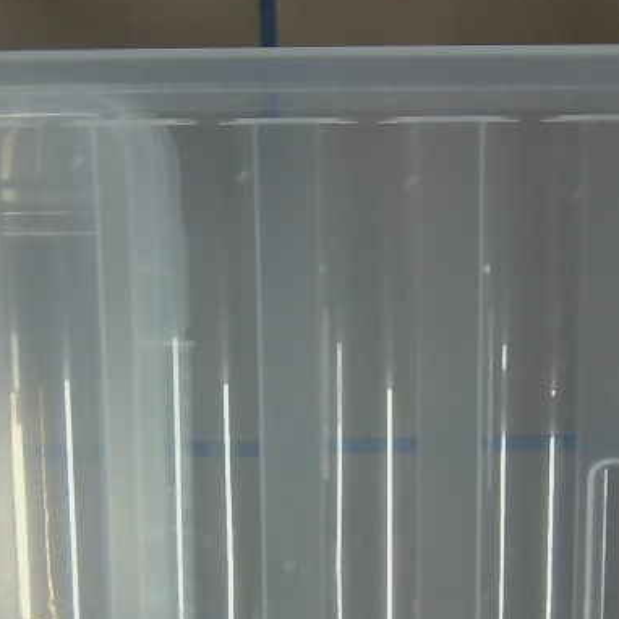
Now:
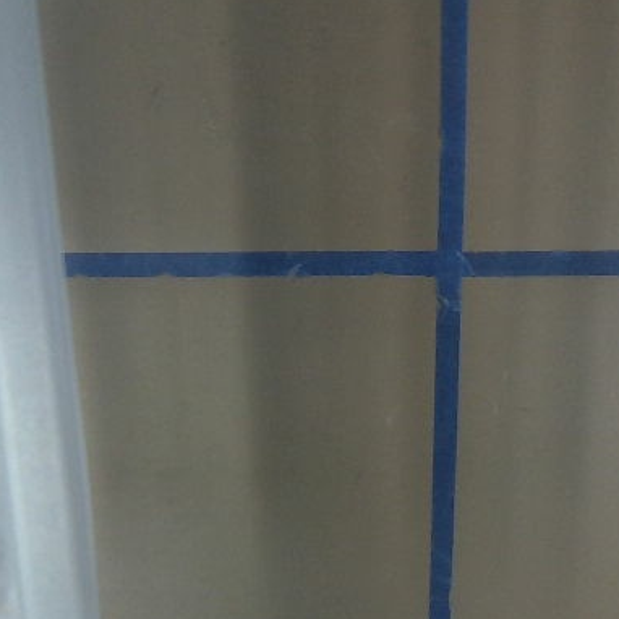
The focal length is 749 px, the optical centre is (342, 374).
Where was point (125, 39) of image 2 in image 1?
[459, 308]
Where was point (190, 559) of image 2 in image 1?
out of view
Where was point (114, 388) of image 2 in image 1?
[434, 524]
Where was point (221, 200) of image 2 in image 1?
[512, 402]
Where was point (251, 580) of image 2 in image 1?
out of view
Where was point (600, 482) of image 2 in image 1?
out of view
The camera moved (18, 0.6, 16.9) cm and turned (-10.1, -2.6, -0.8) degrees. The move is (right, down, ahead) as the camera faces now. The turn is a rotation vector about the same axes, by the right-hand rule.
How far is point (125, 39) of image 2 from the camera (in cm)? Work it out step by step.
Match in image 1: (459, 308)
Lens distortion: small
With the camera's turn undone = (459, 308) rotated by (10.1, 2.6, 0.8) degrees = (500, 172)
Disparity in x = 500 − 125 = 375 px
Pixels from centre = 500 − 342 = 158 px
Depth = (focal length × move right − pixels from centre × move ahead) ÷ disparity = (749 × 18 − 158 × 16.9) ÷ 375 = (13482 − 2670.2) ÷ 375 = 10811.8 ÷ 375 = 28.8 cm
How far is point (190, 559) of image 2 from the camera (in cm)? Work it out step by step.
Match in image 1: out of view, so can't triangulate
Depth ≈ 34.2 cm
